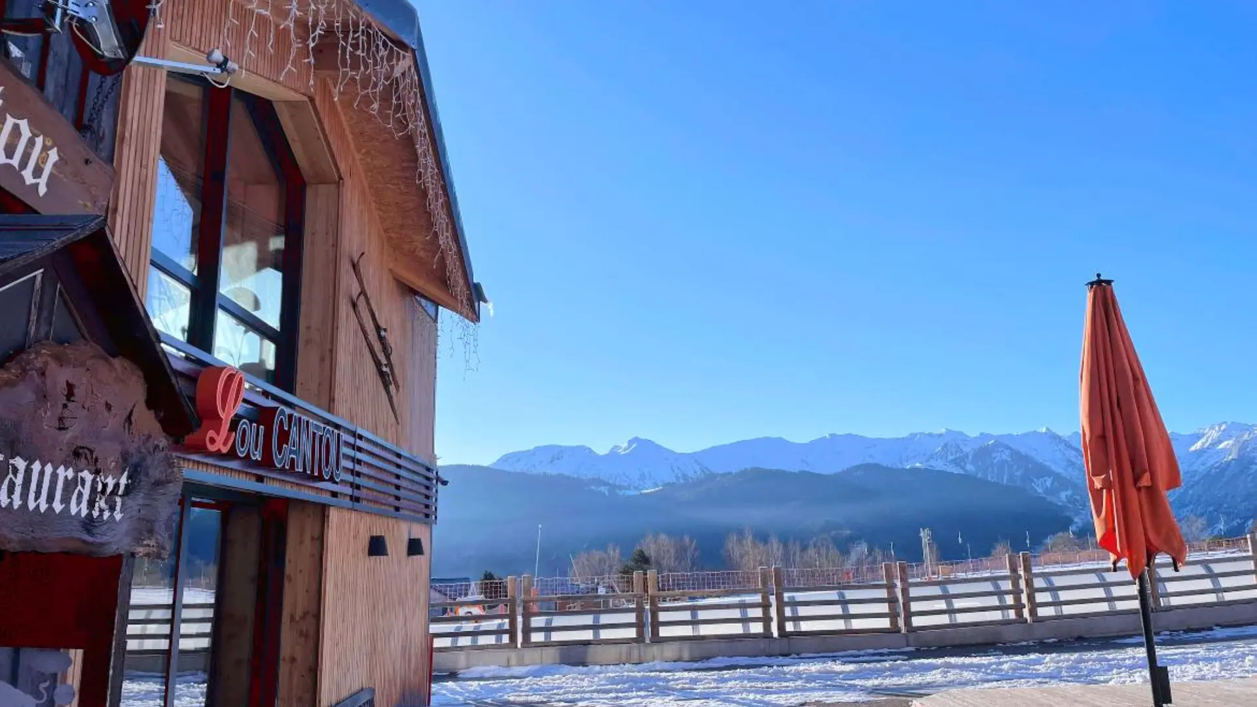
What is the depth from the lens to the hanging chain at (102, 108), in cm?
312.3
